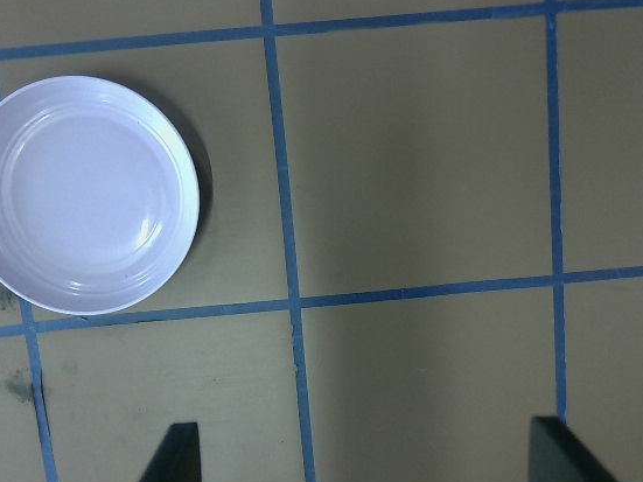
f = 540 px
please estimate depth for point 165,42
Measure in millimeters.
460 mm
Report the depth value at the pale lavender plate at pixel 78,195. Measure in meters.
0.473 m
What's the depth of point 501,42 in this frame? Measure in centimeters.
46.5 cm
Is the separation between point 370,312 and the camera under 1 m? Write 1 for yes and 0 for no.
1
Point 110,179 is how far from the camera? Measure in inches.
18.6 in
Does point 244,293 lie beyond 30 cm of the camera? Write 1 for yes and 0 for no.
1
